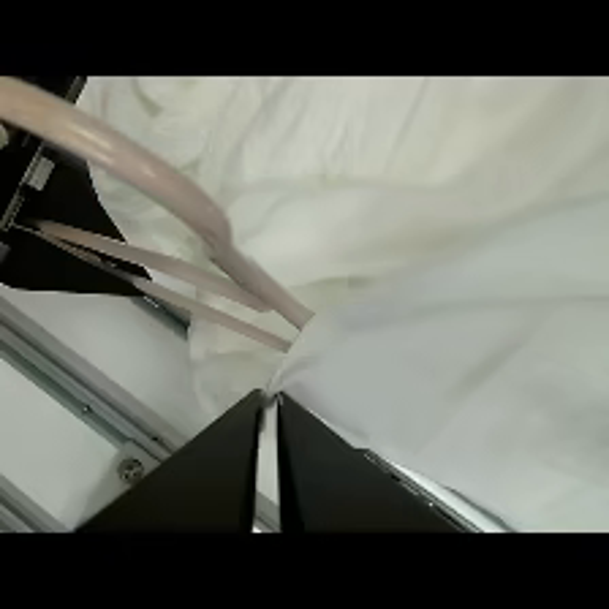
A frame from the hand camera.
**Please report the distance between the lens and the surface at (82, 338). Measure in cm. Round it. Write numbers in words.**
fifty centimetres

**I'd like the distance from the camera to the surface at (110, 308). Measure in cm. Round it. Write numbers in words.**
forty-nine centimetres

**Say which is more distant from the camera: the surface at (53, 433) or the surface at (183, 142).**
the surface at (53, 433)

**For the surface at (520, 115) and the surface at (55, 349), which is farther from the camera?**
the surface at (55, 349)

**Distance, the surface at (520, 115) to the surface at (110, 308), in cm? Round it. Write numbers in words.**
thirty-two centimetres

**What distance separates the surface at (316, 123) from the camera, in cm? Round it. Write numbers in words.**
thirty-four centimetres

